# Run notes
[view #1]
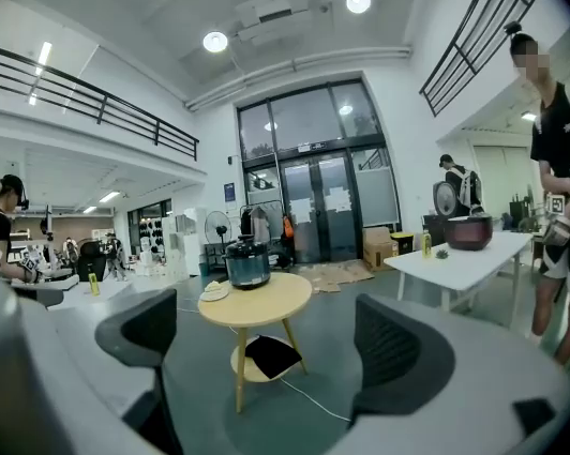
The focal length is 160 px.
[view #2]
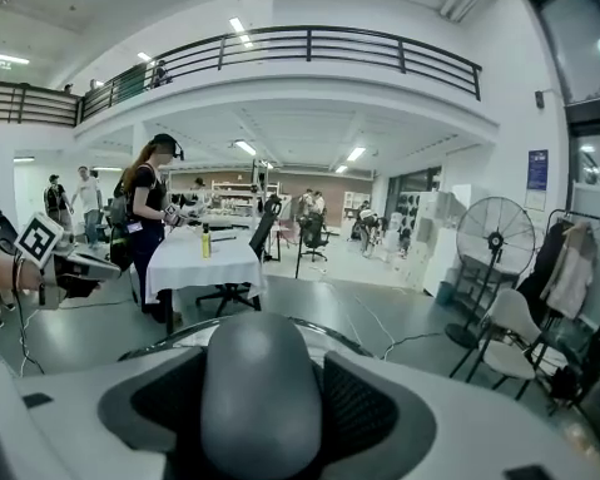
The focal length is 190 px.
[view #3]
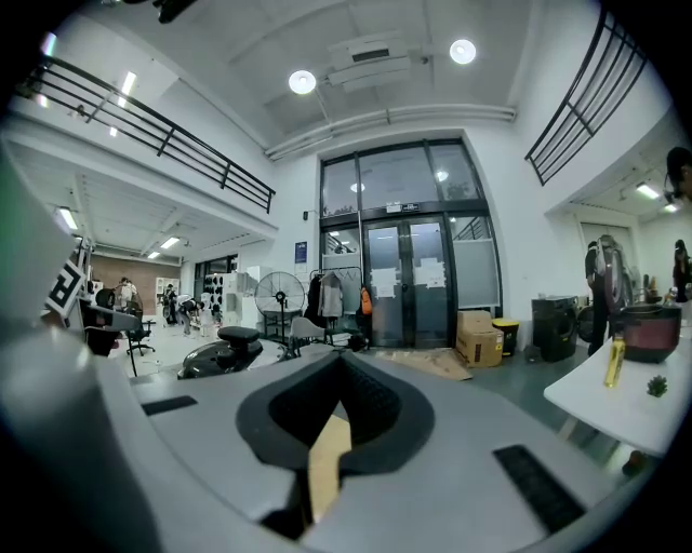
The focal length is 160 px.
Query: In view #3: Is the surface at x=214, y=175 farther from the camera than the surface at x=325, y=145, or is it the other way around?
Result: surface at x=325, y=145
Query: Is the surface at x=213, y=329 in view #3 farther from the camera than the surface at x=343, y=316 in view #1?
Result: yes
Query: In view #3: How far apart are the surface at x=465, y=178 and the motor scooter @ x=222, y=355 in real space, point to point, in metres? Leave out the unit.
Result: 4.34
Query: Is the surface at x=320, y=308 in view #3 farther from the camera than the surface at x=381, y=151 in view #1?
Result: no
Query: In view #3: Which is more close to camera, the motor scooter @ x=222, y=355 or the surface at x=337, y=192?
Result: motor scooter @ x=222, y=355
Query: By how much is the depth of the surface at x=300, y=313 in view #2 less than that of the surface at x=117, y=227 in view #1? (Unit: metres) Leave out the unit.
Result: 2.70
